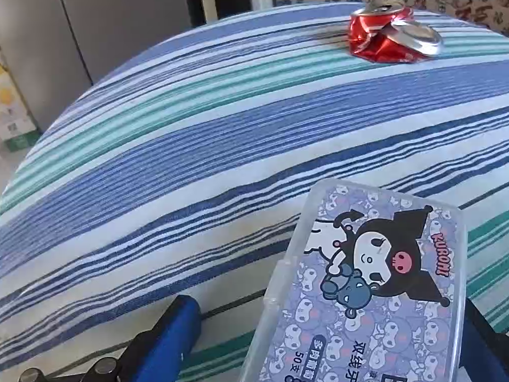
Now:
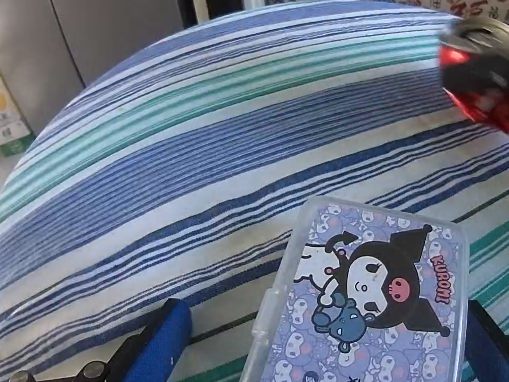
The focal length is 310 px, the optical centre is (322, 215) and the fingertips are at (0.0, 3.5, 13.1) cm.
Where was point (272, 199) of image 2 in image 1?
[282, 185]
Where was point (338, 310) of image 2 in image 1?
[345, 279]
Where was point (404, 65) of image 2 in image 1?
[409, 65]
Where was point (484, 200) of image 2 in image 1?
[483, 191]
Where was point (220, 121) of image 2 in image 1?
[230, 114]
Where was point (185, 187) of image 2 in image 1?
[197, 174]
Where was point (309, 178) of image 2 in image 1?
[317, 167]
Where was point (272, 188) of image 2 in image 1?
[282, 176]
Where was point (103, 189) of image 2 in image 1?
[116, 175]
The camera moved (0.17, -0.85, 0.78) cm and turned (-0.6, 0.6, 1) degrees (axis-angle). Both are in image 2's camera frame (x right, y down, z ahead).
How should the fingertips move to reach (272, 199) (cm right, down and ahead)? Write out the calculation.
Same point in image 1: (282, 185)
Lens distortion: small
With the camera's turn undone = (282, 185) rotated by (0.6, -0.6, -1) degrees = (278, 182)
Disparity in y = 182 - 199 = -17 px
Pixels from centre = 182 - 215 = -33 px
Depth = (focal length * move down - pixels from centre * move ahead) / disparity = (310 * (-0.85) - (-33) * 0.78) / (-17) = (-263.5 - (-25.74)) / (-17) = -237.76 / (-17) = 14.0 cm
Right of the camera = (x - centre x) * depth / focal length = (272 - 322) * 14.0 / 310 = -2.3 cm
Down from the camera = (y - centre y) * depth / focal length = (199 - 215) * 14.0 / 310 = -0.7 cm
Offset = (right, down, depth) - fingertips = (-2.3, -0.7, 14.0) - (0.0, 3.5, 13.1) = (-2.3, -4.2, 0.9) cm
Would the fingertips close on that exact spot? no
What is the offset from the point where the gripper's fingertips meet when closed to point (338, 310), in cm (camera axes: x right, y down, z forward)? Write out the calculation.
Same point in image 1: (345, 279)
Lens distortion: small
With the camera's turn undone = (345, 279) rotated by (0.6, -0.6, -1) degrees = (343, 275)
Disparity in y = 275 - 310 = -35 px
Pixels from centre = 275 - 215 = 60 px
Depth = (focal length * move down - pixels from centre * move ahead) / disparity = (310 * (-0.85) - 60 * 0.78) / (-35) = (-263.5 - 46.8) / (-35) = -310.3 / (-35) = 8.9 cm
Right of the camera = (x - centre x) * depth / focal length = (338 - 322) * 8.9 / 310 = 0.5 cm
Down from the camera = (y - centre y) * depth / focal length = (310 - 215) * 8.9 / 310 = 2.7 cm
Offset = (right, down, depth) - fingertips = (0.5, 2.7, 8.9) - (0.0, 3.5, 13.1) = (0.5, -0.8, -4.2) cm
Would the fingertips close on that exact spot? maybe
